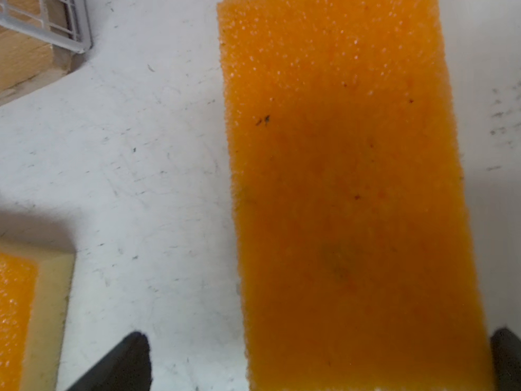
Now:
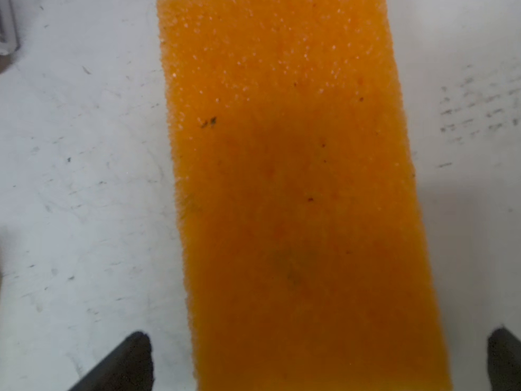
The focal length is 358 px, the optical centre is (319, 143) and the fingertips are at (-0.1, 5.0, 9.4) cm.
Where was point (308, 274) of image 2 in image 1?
[354, 268]
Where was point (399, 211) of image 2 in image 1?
[445, 212]
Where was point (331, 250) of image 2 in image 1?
[377, 247]
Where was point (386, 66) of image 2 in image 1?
[437, 69]
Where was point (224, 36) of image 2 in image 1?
[278, 38]
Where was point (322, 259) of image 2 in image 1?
[368, 254]
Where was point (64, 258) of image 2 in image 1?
[129, 239]
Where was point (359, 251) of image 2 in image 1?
[404, 250]
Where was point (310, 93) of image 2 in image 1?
[360, 94]
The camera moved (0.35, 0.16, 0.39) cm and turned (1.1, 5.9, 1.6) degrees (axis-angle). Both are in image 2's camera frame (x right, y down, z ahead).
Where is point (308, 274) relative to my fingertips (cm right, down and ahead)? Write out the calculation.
Match in image 1: (354, 268)
Lens distortion: small
Corrected for the turn = (354, 268) rotated by (-1.1, -5.9, -1.6) degrees = (321, 275)
Disparity in x = 321 − 308 = 13 px
Pixels from centre = 321 − 319 = 2 px
Depth = (focal length × move right − pixels from centre × move ahead) / disparity = (358 × 0.35 − 2 × 0.39) / 13 = (125.3 − 0.78) / 13 = 124.52 / 13 = 9.6 cm
Right of the camera ≈ -0.3 cm
Down from the camera ≈ 3.3 cm
From the fingertips = (right, down, depth) − fingertips = (-0.3, 3.3, 9.6) − (-0.1, 5.0, 9.4) = (-0.2, -1.7, 0.2) cm
Between the fingers? maybe
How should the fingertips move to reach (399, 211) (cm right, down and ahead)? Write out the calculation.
Match in image 1: (445, 212)
Lens distortion: small
Corrected for the turn = (445, 212) rotated by (-1.1, -5.9, -1.6) degrees = (407, 214)
Disparity in x = 407 − 399 = 8 px, too small to triangulate
Depth by eye ≈ 9.4 cm
Right of the camera = (x − centre x) × depth / focal length = (399 − 319) × 9.4 / 358 = 2.1 cm
Down from the camera = (y − centre y) × depth / focal length = (211 − 143) × 9.4 / 358 = 1.8 cm
From the fingertips = (right, down, depth) − fingertips = (2.1, 1.8, 9.4) − (-0.1, 5.0, 9.4) = (2.2, -3.2, 0.0) cm
Between the fingers? no
